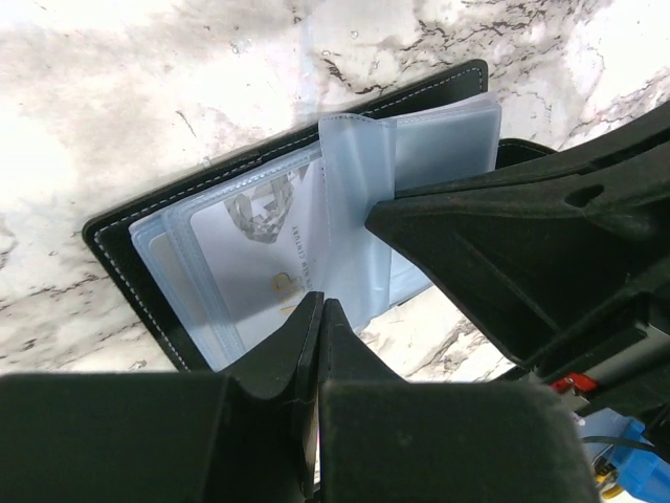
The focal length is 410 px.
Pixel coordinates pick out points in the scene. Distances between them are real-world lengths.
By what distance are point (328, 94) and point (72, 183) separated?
8.4 centimetres

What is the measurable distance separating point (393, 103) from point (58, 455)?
5.76 inches

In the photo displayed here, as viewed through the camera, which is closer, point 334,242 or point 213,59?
point 213,59

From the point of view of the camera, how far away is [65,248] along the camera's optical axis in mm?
121

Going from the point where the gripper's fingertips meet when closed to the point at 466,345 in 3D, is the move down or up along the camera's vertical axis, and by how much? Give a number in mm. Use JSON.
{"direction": "down", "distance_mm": 41}

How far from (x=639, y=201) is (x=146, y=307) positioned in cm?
14.2

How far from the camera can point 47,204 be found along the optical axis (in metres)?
0.113

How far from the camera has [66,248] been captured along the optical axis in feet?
0.398

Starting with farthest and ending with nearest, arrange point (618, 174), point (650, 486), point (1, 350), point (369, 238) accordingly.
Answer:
point (650, 486), point (369, 238), point (1, 350), point (618, 174)

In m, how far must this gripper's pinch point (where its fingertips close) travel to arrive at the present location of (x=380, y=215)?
0.042

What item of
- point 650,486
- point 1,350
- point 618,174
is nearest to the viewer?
point 618,174

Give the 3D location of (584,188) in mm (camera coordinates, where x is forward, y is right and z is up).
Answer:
(108, 65, 18)

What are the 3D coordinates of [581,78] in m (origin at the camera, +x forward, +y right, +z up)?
(0.206, 0.124, 0.091)

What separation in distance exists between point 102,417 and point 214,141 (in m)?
0.111

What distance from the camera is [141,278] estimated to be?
129 mm

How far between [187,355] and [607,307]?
5.42 inches

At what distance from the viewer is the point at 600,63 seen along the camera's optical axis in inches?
8.16

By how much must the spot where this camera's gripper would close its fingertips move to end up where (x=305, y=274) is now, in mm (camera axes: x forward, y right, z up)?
(10, -6, 12)

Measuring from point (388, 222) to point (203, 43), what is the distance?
0.085 metres

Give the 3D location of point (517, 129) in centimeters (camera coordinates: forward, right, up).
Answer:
(19.9, 8.8, 6.2)

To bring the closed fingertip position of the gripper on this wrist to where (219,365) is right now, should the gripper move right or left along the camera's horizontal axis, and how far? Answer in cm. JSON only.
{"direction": "left", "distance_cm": 4.0}

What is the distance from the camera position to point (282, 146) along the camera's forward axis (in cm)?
13.8

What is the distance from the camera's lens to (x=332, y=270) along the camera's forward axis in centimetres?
16.7

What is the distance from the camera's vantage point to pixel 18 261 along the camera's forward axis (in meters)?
0.116

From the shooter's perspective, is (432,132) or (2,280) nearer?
(2,280)

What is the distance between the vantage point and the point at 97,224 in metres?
0.119
